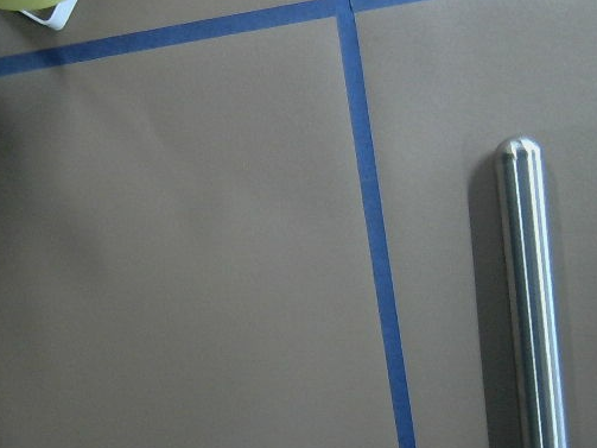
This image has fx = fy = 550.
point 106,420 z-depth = 320 mm
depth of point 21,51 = 303 mm
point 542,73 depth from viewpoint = 301 mm
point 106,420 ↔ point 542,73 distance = 314 mm
